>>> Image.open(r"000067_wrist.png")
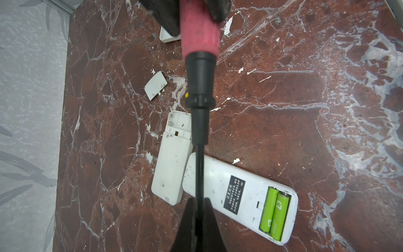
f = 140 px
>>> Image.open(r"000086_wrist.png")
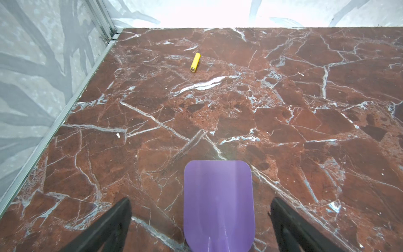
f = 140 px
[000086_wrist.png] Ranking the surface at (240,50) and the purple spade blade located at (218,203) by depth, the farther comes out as the surface at (240,50).
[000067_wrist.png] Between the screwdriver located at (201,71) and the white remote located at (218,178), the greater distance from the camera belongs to the white remote.
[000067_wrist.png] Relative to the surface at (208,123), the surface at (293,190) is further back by 0.074m.
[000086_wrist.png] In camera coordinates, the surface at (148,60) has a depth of 0.296m.
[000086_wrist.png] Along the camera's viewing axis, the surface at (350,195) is 0.159m out.
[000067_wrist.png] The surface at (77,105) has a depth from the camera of 0.413m.
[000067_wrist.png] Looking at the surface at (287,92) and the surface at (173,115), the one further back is the surface at (173,115).
